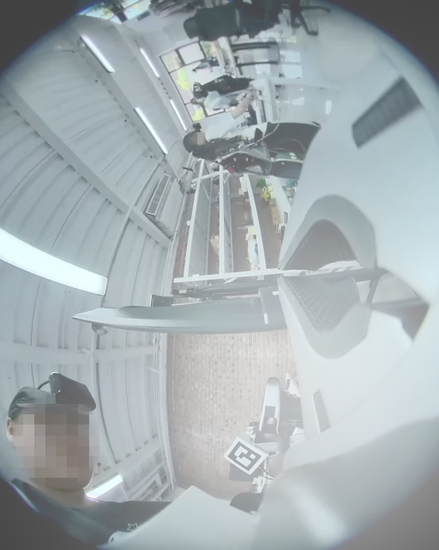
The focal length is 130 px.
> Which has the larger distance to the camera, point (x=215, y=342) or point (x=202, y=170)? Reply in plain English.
Point (x=202, y=170) is further.
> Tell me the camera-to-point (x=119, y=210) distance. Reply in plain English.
It's 1.59m away.
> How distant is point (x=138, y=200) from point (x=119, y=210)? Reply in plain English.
I'd say 0.51m.
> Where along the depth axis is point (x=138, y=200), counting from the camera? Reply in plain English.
Somewhere near 1.96m.
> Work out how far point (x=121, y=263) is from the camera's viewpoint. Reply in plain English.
Estimated at 1.66m.
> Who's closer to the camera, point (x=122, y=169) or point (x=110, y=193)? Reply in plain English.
Point (x=110, y=193) is nearer.
